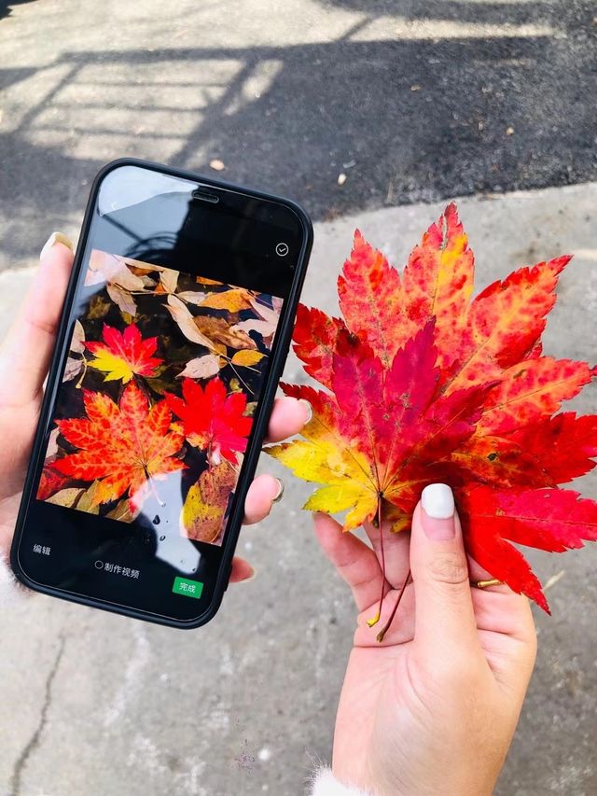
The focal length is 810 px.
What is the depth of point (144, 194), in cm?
26.8
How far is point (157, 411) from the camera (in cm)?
27.6
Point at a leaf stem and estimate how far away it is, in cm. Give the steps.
Location: (382, 553)
Edge pixels: (376, 623), (381, 495)
Apparent span = sqrt((381 - 376)^2 + (623 - 495)^2) = 128 px
Real span ≈ 3.8 cm
Depth = focal length * real span / apparent span = 810 * 3.8 / 128 = 24.0 cm
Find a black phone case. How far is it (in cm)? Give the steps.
Location: (256, 423)
Edge pixels: (122, 613), (223, 180)
Apparent span = sqrt((223 - 122)^2 + (613 - 180)^2) = 445 px
Real span ≈ 15.2 cm
Depth = focal length * real span / apparent span = 810 * 15.2 / 445 = 27.7 cm
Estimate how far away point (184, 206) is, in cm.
26.6
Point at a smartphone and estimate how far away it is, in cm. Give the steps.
Location: (160, 394)
Edge pixels: (112, 610), (209, 181)
Apparent span = sqrt((209 - 112)^2 + (610 - 181)^2) = 440 px
Real span ≈ 15.0 cm
Depth = focal length * real span / apparent span = 810 * 15.0 / 440 = 27.6 cm
